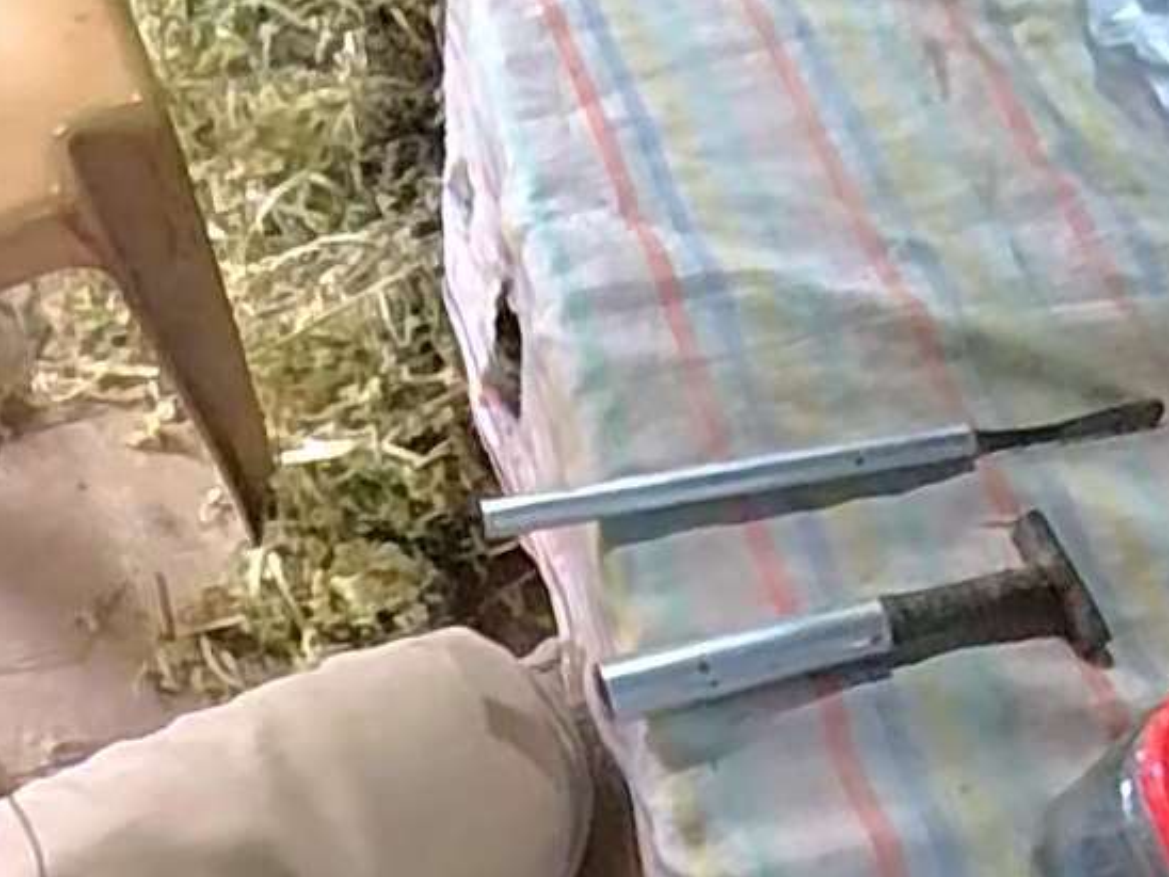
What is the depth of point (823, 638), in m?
0.426
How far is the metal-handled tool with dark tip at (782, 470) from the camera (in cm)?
46.8
